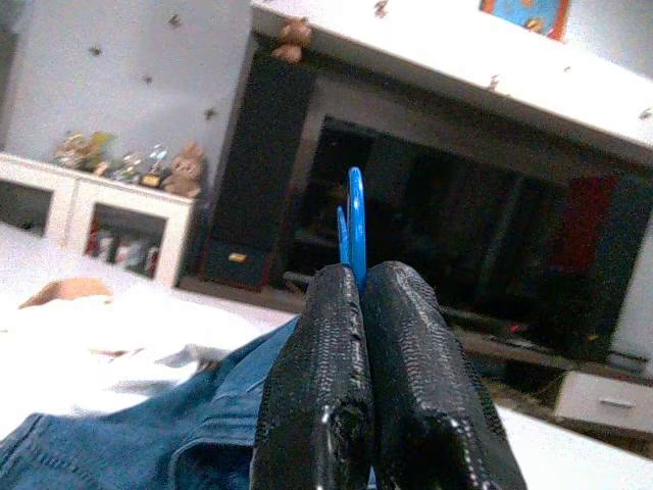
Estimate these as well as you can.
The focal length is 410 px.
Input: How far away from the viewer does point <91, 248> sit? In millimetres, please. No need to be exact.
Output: Point <91, 248> sits 1352 mm from the camera.
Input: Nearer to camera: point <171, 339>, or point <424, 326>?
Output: Comparing point <171, 339> and point <424, 326>, the smaller distance from the camera belongs to point <424, 326>.
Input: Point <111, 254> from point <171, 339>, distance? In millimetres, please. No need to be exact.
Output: The straight-line distance between point <111, 254> and point <171, 339> is 1110 mm.
